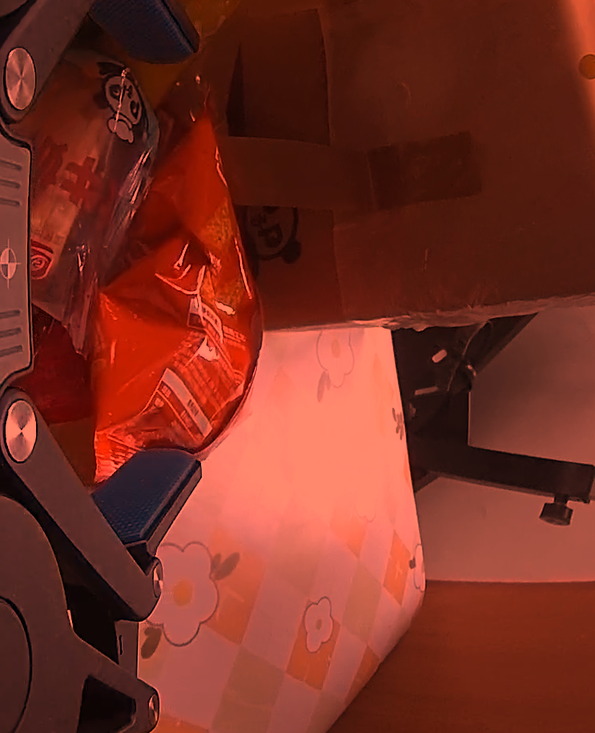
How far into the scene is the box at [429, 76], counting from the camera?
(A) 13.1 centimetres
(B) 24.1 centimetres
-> B
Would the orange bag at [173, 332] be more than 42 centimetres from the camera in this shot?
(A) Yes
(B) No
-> B
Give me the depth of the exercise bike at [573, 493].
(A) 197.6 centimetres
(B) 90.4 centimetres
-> B
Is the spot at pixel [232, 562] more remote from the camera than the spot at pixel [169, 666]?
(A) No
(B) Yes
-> B
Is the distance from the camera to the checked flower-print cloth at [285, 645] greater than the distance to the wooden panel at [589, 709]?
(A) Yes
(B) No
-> B
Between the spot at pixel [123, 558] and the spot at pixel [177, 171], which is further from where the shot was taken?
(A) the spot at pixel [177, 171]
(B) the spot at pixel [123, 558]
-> A
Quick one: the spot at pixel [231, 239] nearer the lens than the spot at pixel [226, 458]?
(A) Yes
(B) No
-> A
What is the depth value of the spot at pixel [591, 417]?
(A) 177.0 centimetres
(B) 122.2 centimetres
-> B
